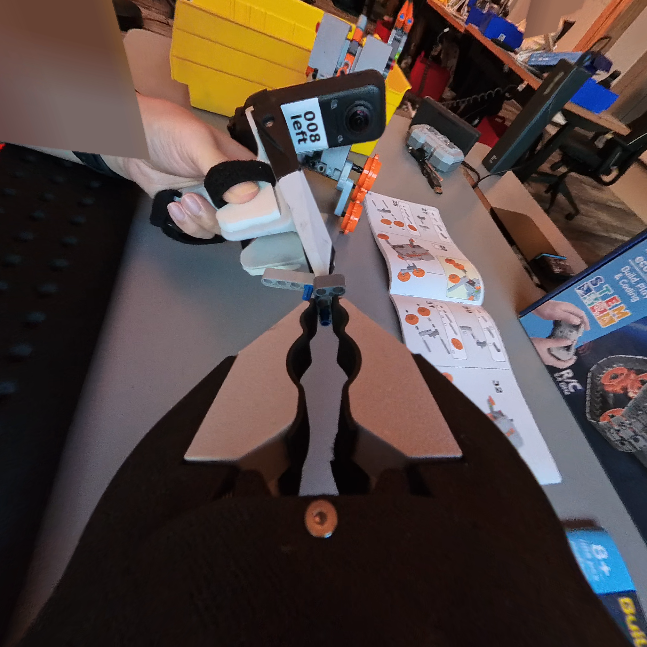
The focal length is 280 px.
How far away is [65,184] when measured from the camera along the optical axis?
22.2 cm

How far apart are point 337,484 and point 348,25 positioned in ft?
1.190

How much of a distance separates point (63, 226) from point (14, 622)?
219 mm

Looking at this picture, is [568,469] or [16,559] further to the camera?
[568,469]

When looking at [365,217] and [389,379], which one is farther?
[365,217]

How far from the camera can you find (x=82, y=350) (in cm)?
17.5

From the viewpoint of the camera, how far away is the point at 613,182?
2.229 m

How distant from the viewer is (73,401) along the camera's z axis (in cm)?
16.3

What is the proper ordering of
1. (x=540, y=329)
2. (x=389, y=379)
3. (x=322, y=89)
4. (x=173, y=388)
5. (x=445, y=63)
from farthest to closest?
(x=445, y=63) → (x=540, y=329) → (x=322, y=89) → (x=173, y=388) → (x=389, y=379)

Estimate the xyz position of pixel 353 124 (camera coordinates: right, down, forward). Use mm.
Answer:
(25, -158, 222)

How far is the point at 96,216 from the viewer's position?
0.217 meters

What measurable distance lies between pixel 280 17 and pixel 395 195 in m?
0.342

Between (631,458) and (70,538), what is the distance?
0.403 metres

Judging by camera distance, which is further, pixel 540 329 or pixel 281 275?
pixel 540 329

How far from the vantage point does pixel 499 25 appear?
6.432 ft

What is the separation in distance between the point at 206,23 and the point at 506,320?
470mm

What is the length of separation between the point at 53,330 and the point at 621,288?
440 mm

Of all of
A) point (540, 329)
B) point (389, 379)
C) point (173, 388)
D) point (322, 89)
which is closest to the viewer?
point (389, 379)

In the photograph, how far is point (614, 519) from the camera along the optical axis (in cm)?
23.3

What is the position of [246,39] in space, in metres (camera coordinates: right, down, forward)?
(-0.085, -0.317, 0.315)

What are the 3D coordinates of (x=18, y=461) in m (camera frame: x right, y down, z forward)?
(-0.145, 0.066, 0.135)

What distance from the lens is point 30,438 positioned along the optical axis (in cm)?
14.1

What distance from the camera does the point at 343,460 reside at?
0.195 m
